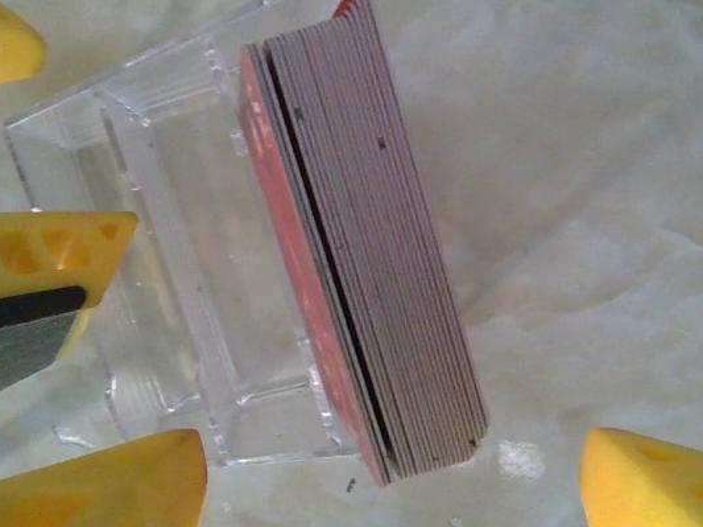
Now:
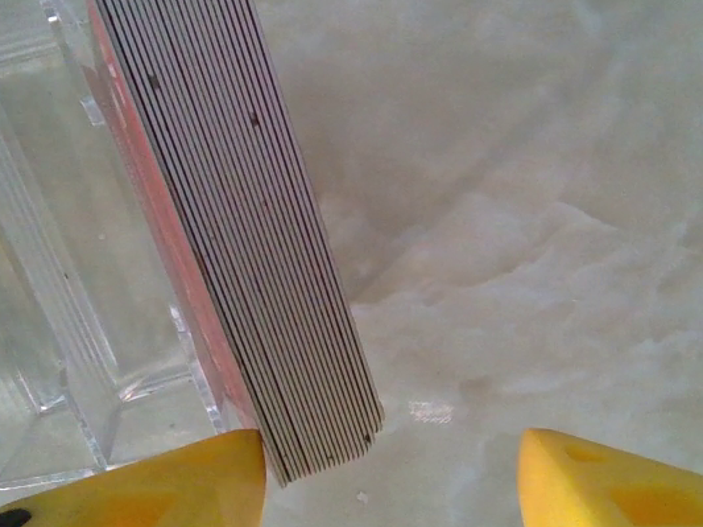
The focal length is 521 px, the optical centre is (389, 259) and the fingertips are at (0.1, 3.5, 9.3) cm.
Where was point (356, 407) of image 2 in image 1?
[463, 411]
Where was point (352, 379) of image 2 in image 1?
[461, 383]
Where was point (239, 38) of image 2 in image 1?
[371, 74]
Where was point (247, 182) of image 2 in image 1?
[372, 198]
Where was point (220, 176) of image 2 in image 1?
[349, 193]
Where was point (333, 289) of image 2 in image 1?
[445, 297]
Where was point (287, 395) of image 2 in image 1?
[399, 396]
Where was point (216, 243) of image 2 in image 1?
[343, 252]
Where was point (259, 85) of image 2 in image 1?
[386, 113]
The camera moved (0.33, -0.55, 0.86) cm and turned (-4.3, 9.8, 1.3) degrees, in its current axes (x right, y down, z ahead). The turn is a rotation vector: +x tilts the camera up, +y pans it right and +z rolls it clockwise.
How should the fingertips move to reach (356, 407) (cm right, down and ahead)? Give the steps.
Match in image 1: (463, 411)
Lens distortion: small
With the camera's turn undone = (463, 411) rotated by (4.3, -9.8, -1.3) degrees = (376, 367)
Parallax in y = 367 - 407 = -40 px
Pixels from centre = 367 - 259 = 108 px
Depth = (focal length × move down - pixels from centre × move ahead) / parallax = (521 × (-0.55) - 108 × 0.86) / (-40) = (-286.55 - 92.88) / (-40) = -379.43 / (-40) = 9.5 cm
Right of the camera = (x - centre x) × depth / focal length = (356 - 389) × 9.5 / 521 = -0.6 cm
Down from the camera = (y - centre y) × depth / focal length = (407 - 259) × 9.5 / 521 = 2.7 cm
Offset = (right, down, depth) - fingertips = (-0.6, 2.7, 9.5) - (0.1, 3.5, 9.3) = (-0.7, -0.8, 0.2) cm
Between the fingers? maybe
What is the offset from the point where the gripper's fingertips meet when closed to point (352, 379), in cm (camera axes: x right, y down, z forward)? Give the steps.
Match in image 1: (461, 383)
Lens distortion: small
With the camera's turn undone = (461, 383) rotated by (4.3, -9.8, -1.3) degrees = (373, 341)
Parallax in y = 341 - 379 = -38 px
Pixels from centre = 341 - 259 = 82 px
Depth = (focal length × move down - pixels from centre × move ahead) / parallax = (521 × (-0.55) - 82 × 0.86) / (-38) = (-286.55 - 70.52) / (-38) = -357.07 / (-38) = 9.4 cm
Right of the camera = (x - centre x) × depth / focal length = (352 - 389) × 9.4 / 521 = -0.7 cm
Down from the camera = (y - centre y) × depth / focal length = (379 - 259) × 9.4 / 521 = 2.2 cm
Offset = (right, down, depth) - fingertips = (-0.7, 2.2, 9.4) - (0.1, 3.5, 9.3) = (-0.8, -1.3, 0.1) cm
Between the fingers? maybe
